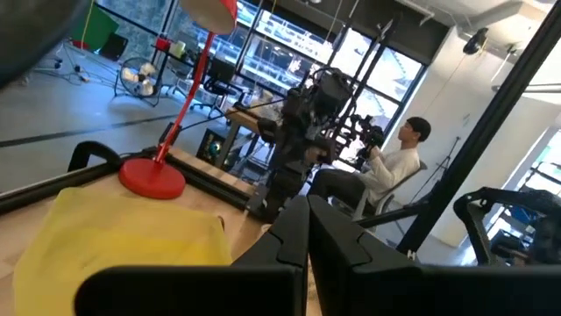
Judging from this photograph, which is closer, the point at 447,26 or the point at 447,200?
the point at 447,200

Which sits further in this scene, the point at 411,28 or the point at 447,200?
the point at 411,28

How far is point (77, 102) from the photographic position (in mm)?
3128

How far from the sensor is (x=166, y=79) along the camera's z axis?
4.633 m

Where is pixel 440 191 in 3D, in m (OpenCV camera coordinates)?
(0.380, 0.074, 0.678)

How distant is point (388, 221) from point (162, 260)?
528 mm

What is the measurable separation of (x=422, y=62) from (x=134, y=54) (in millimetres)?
4678

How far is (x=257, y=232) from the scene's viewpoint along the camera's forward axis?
0.691 metres

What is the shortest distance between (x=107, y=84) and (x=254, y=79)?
2148mm

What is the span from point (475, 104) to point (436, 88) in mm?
633

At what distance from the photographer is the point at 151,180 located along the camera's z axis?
63.7cm

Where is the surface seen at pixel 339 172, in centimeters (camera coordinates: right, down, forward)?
(49.1, 9.9, 243.7)

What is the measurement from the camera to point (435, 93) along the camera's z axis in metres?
4.511

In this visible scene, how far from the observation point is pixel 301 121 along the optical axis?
56.9cm

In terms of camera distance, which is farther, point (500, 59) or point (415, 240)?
point (500, 59)

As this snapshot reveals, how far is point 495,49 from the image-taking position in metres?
4.267

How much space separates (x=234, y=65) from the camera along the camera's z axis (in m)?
4.482
